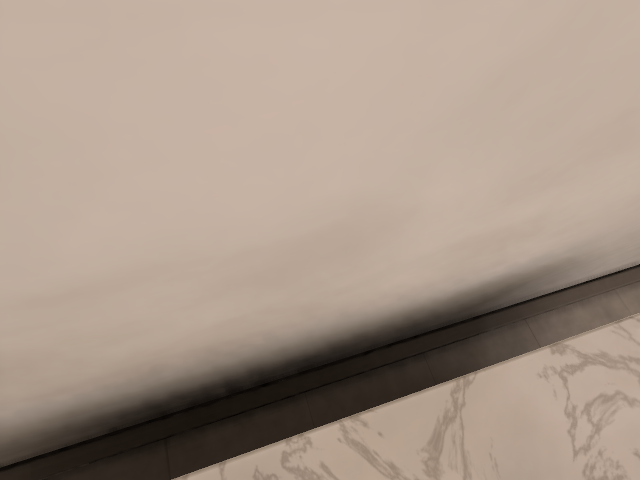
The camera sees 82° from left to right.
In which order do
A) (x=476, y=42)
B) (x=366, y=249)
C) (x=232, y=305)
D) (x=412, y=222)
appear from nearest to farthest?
(x=476, y=42), (x=412, y=222), (x=366, y=249), (x=232, y=305)

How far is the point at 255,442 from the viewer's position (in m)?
1.556

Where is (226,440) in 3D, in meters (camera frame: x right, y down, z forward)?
(-0.390, 0.837, 1.548)

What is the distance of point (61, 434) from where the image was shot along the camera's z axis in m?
1.195

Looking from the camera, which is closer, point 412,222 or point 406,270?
point 412,222

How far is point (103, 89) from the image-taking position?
211 millimetres

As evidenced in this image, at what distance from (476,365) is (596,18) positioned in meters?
1.787

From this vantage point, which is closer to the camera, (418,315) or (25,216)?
(25,216)

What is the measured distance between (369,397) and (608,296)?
57.77 inches

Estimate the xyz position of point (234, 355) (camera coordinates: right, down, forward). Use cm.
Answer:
(-21.8, 29.5, 94.8)

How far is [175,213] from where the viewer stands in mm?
337

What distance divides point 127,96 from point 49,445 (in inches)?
63.56

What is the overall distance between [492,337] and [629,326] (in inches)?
35.25

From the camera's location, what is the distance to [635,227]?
1095mm

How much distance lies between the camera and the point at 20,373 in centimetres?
58.0

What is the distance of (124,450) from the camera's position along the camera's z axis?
1.425 m

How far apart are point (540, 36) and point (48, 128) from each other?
347 millimetres

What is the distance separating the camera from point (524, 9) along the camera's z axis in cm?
25.4

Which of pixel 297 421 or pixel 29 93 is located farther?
pixel 297 421

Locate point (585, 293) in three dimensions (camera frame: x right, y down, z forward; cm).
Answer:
(138.4, 27.9, 193.3)

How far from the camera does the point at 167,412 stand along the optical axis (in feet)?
4.975

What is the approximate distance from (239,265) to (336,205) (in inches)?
6.07

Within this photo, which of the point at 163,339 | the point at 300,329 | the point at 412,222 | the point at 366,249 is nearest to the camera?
the point at 412,222
